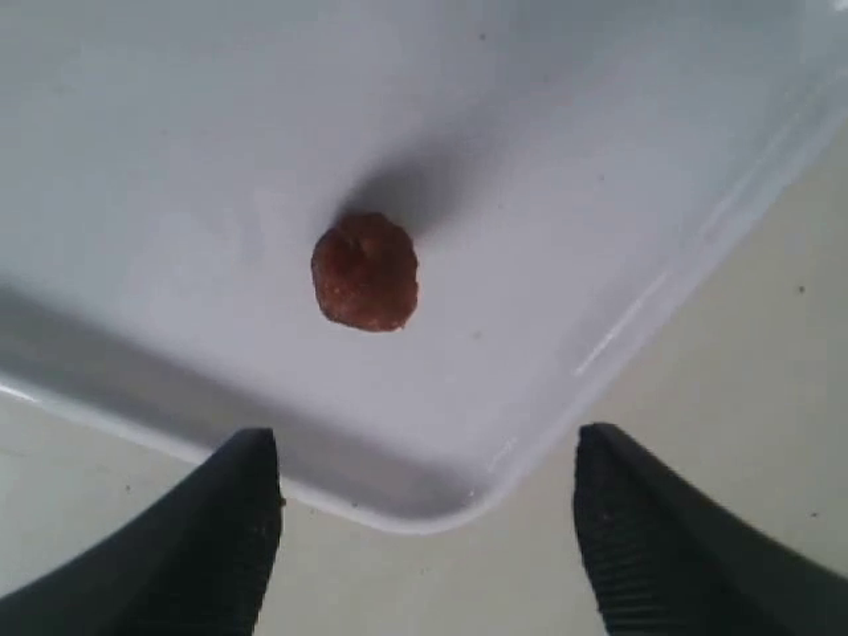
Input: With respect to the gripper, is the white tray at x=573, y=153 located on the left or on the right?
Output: right
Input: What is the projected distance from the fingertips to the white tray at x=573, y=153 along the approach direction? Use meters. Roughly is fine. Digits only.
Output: 0.06
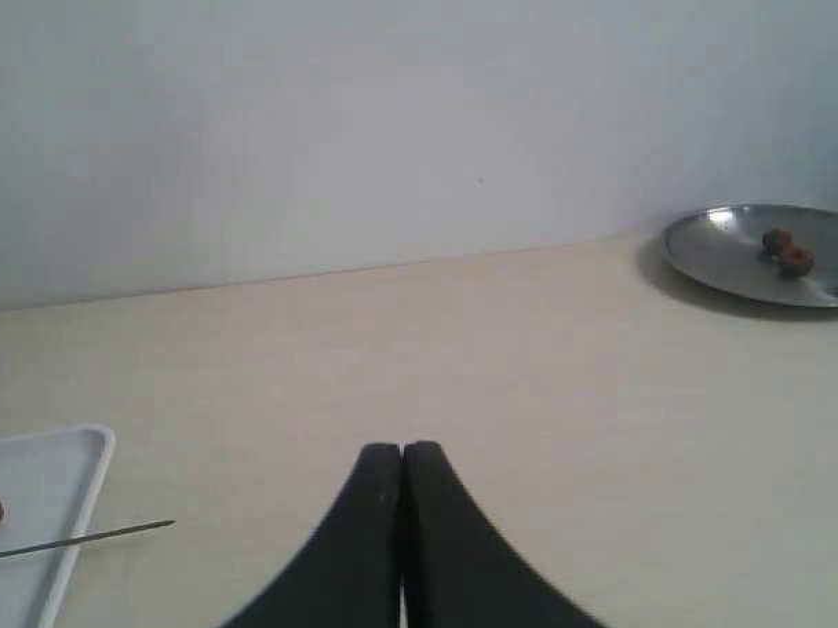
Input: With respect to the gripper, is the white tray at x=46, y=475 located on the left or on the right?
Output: left
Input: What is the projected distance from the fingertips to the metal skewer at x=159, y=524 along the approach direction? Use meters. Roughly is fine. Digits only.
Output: 0.24
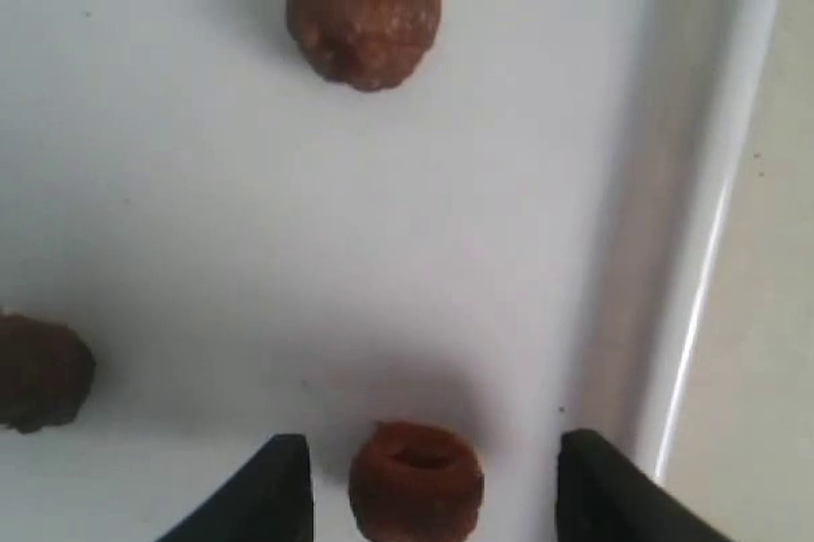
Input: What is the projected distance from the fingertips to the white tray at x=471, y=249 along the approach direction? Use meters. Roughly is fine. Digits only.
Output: 0.03
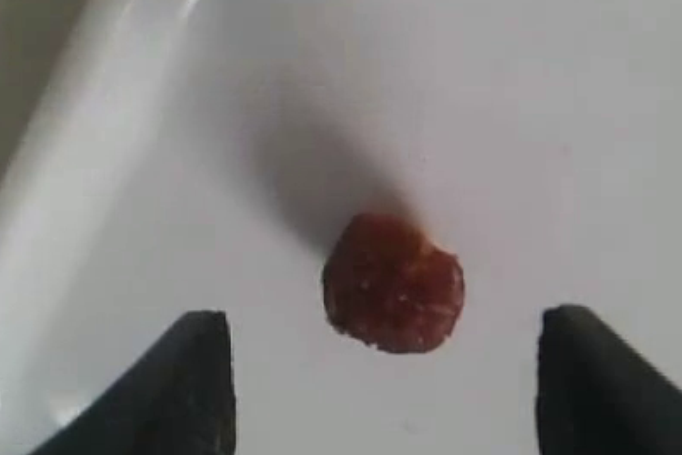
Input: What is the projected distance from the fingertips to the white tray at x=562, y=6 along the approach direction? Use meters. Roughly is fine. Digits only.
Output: 0.04
